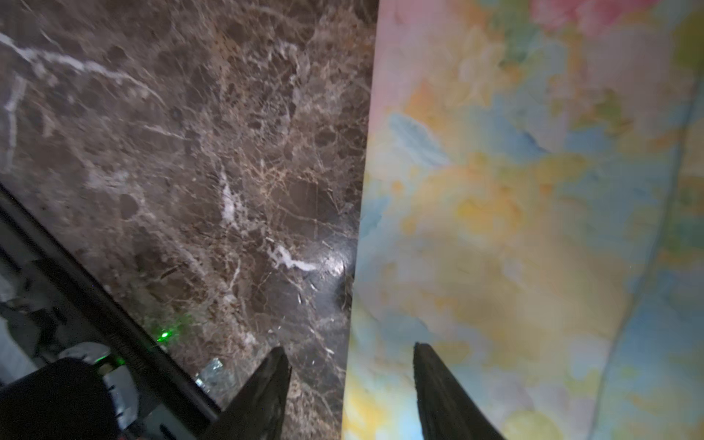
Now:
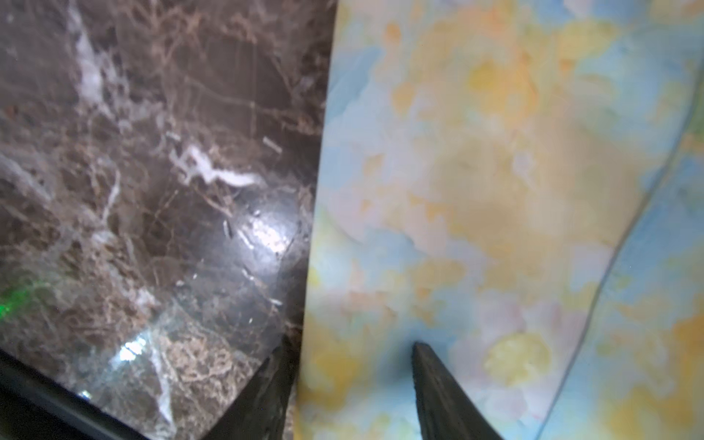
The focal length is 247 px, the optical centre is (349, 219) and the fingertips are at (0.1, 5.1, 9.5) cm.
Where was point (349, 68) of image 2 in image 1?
[371, 209]
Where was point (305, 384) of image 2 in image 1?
[347, 419]
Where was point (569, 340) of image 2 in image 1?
[580, 424]
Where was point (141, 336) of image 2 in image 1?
[246, 363]
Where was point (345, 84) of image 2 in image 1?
[368, 219]
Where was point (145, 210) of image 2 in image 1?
[252, 283]
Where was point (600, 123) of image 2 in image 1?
[584, 235]
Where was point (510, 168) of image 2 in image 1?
[500, 272]
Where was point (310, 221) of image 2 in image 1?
[351, 296]
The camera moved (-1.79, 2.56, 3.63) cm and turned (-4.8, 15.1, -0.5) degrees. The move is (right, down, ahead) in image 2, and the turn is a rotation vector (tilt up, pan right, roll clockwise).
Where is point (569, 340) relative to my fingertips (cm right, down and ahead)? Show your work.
Match in image 1: (580, 424)
Lens distortion: small
With the camera's turn undone = (580, 424) rotated by (4.8, -15.1, 0.5) degrees = (471, 363)
Disparity in x = 471 - 569 = -98 px
Pixels from centre = 471 - 349 = 122 px
Depth = (focal length · move right - pixels from centre · move ahead) / disparity = (247 · (-1.79) - 122 · 3.63) / (-98) = (-442.13 - 442.86) / (-98) = -884.99 / (-98) = 9.0 cm
Right of the camera ≈ 8.1 cm
Down from the camera ≈ 4.2 cm
From the fingertips = (right, down, depth) - fingertips = (8.1, 4.2, 9.0) - (0.1, 5.1, 9.5) = (8.0, -0.9, -0.5) cm
Between the fingers? no
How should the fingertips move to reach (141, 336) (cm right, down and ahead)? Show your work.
Match in image 1: (246, 363)
Lens distortion: small
With the camera's turn undone = (246, 363) rotated by (4.8, -15.1, 0.5) degrees = (164, 356)
Disparity in x = 164 - 141 = 23 px
Pixels from centre = 164 - 349 = -185 px
Depth = (focal length · move right - pixels from centre · move ahead) / disparity = (247 · (-1.79) - (-185) · 3.63) / 23 = (-442.13 - (-671.55)) / 23 = 229.42 / 23 = 10.0 cm
Right of the camera ≈ -8.4 cm
Down from the camera ≈ 4.4 cm
From the fingertips = (right, down, depth) - fingertips = (-8.4, 4.4, 10.0) - (0.1, 5.1, 9.5) = (-8.5, -0.7, 0.5) cm
Between the fingers? no
